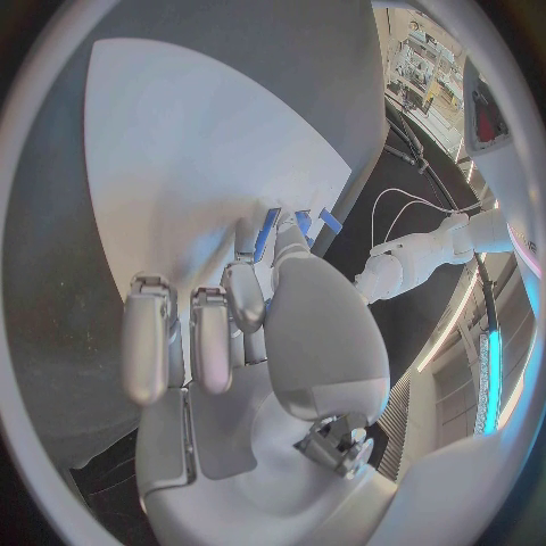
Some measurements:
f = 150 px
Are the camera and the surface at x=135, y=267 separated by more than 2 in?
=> yes
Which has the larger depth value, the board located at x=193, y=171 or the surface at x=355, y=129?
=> the surface at x=355, y=129
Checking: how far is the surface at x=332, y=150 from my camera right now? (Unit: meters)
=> roughly 0.166 m
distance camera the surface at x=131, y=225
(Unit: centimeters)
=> roughly 5.7 cm
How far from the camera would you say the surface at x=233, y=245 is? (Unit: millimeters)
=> roughly 134 mm
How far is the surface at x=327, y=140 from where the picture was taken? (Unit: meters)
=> roughly 0.143 m
